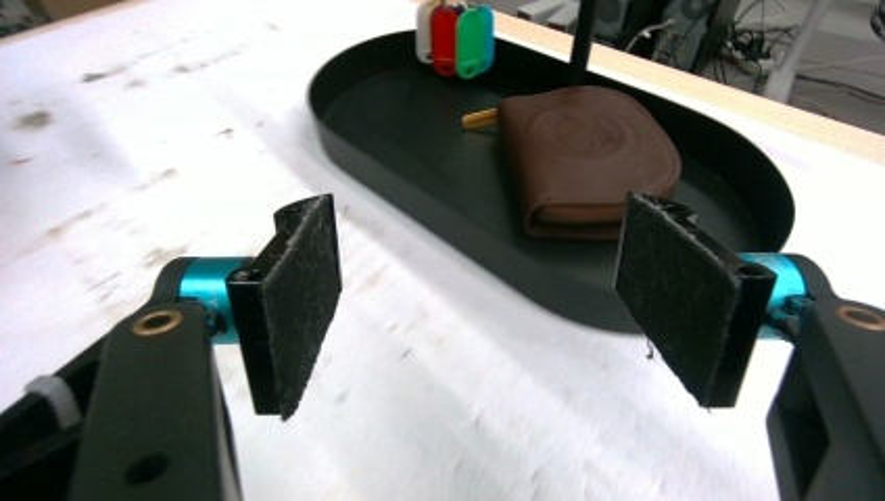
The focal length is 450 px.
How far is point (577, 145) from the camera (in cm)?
24.4
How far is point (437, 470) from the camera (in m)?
0.17
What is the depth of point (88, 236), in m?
0.26
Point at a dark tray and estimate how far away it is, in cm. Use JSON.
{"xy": [389, 109], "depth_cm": 32.9}
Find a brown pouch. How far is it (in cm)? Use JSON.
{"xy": [587, 145], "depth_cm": 24.3}
